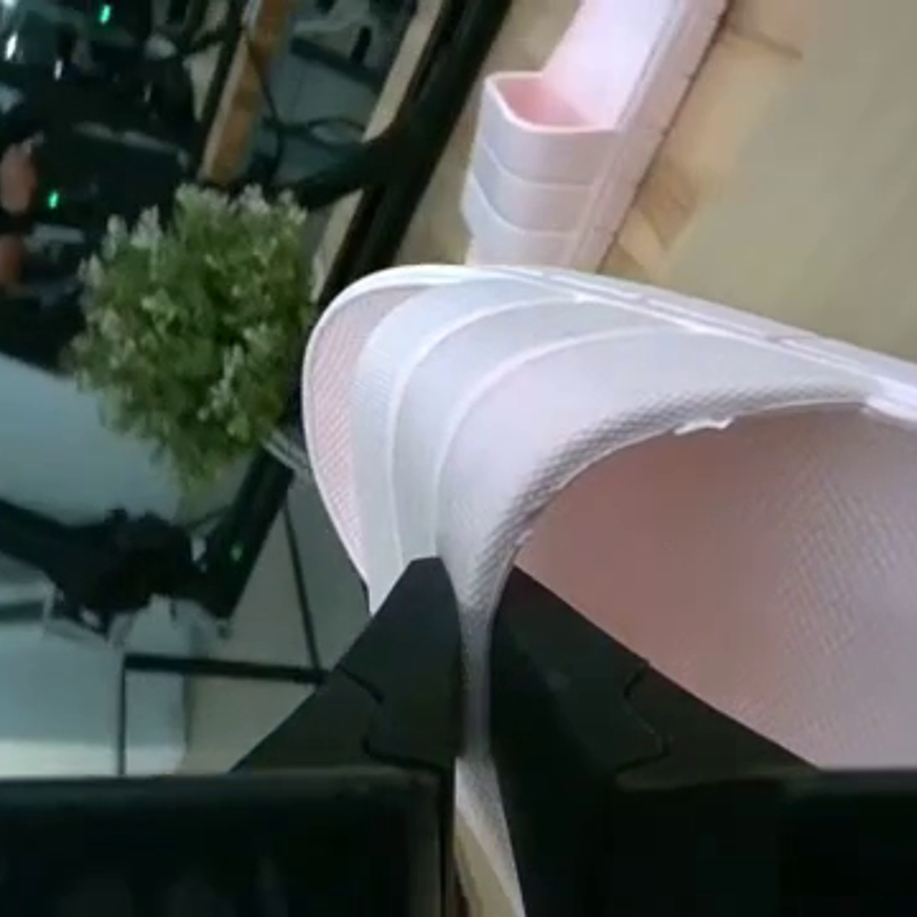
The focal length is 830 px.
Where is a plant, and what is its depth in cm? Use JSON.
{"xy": [197, 296], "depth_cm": 47.1}
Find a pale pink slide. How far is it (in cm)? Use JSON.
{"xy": [576, 115], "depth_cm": 39.1}
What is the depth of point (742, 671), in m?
0.149
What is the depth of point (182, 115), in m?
1.812
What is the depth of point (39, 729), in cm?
357.5
